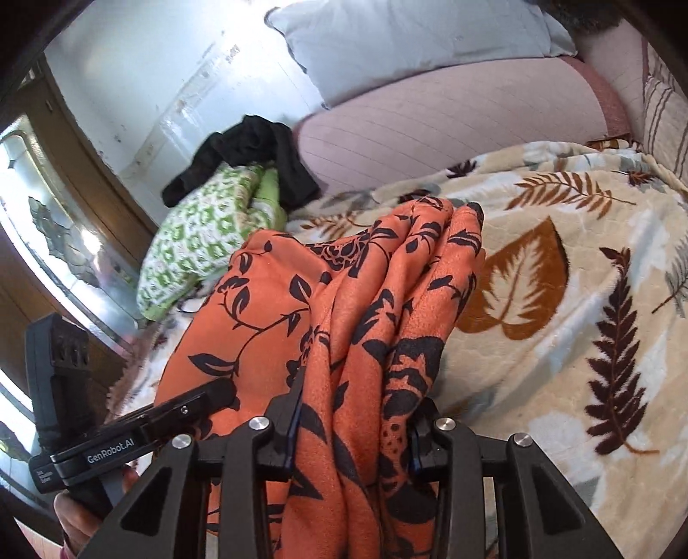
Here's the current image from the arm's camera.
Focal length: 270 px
> What is the distance between the camera and pixel x=434, y=300? Measure in inches. Round it.
4 inches.
> Pixel x=513, y=335 is it farther from camera than pixel x=208, y=444?
Yes.
> Tell me the distance from the camera to pixel x=347, y=481. Measure in inches. Round it.
3 inches.
